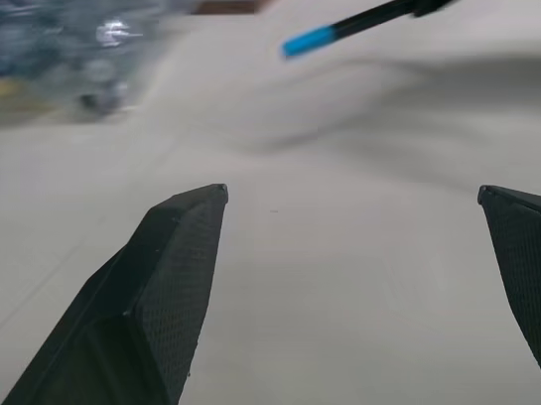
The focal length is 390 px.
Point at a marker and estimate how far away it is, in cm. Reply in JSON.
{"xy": [323, 37], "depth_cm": 23.8}
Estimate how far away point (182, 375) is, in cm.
7.0
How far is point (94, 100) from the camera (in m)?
0.364
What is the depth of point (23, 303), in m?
0.221
